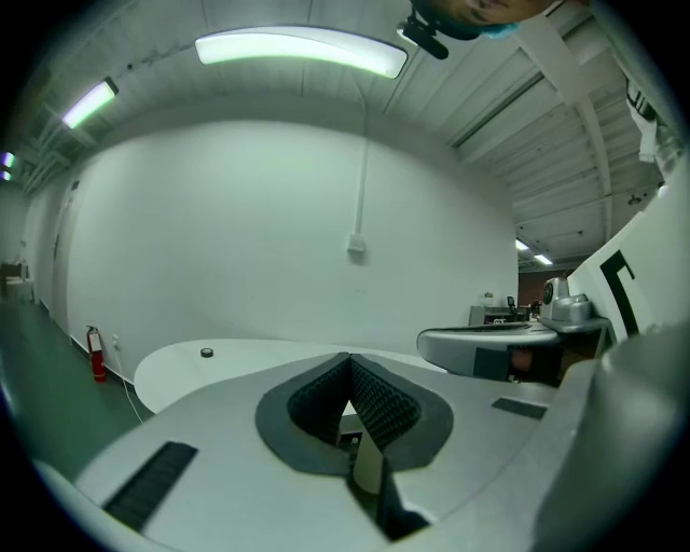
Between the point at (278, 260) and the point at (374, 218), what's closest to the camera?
the point at (278, 260)

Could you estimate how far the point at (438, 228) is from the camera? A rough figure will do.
about 109 centimeters

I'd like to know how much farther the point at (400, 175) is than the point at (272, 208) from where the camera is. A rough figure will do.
about 20 centimeters

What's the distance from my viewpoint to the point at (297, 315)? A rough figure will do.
about 85 centimeters

